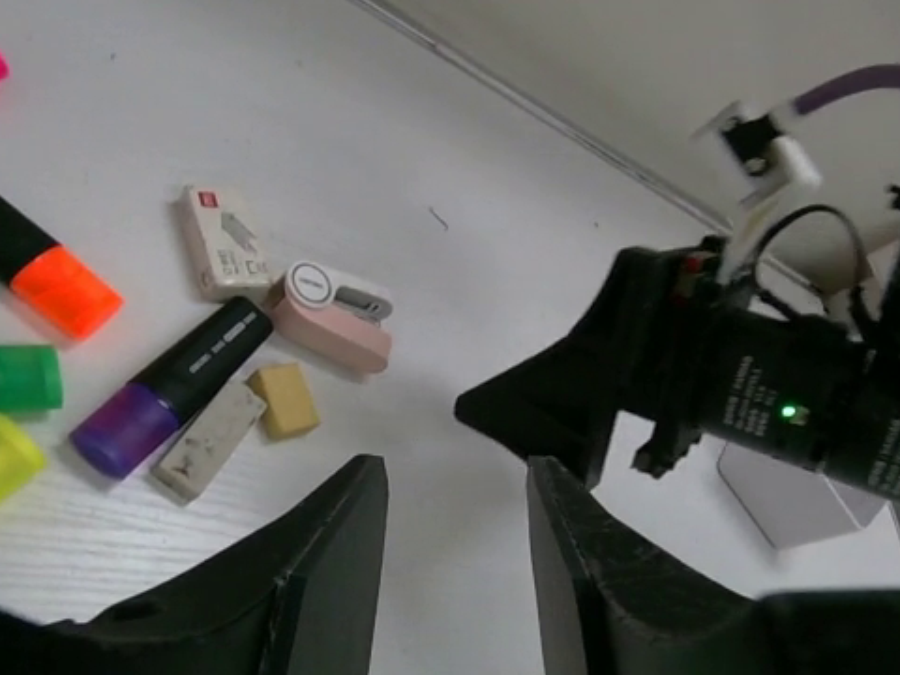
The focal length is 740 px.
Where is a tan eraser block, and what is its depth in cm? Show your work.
Position in the image: (280, 387)
Edge pixels: (271, 366), (296, 435)
Size in the image = sqrt((296 - 271)**2 + (435 - 366)**2) = 73 px
Real size ~ 3.4 cm
Distance from the camera = focal length * real size / size in the image = 740 * 3.4 / 73 = 34.5 cm
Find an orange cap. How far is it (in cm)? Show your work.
Position in the image: (55, 284)
Edge pixels: (47, 316), (87, 269)
Size in the image = sqrt((87 - 47)**2 + (316 - 269)**2) = 62 px
Real size ~ 2.4 cm
Distance from the camera = focal length * real size / size in the image = 740 * 2.4 / 62 = 28.6 cm
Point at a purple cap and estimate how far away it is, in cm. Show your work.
Position in the image: (130, 426)
Edge pixels: (88, 463), (160, 399)
Size in the image = sqrt((160 - 88)**2 + (463 - 399)**2) = 96 px
Real size ~ 3.5 cm
Distance from the camera = focal length * real size / size in the image = 740 * 3.5 / 96 = 27.0 cm
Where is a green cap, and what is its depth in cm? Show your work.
Position in the image: (17, 377)
Edge pixels: (7, 348), (13, 411)
Size in the image = sqrt((13 - 7)**2 + (411 - 348)**2) = 63 px
Real size ~ 2.3 cm
Distance from the camera = focal length * real size / size in the image = 740 * 2.3 / 63 = 27.0 cm
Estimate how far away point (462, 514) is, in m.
0.390
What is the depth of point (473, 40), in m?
0.590
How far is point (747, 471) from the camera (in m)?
0.564
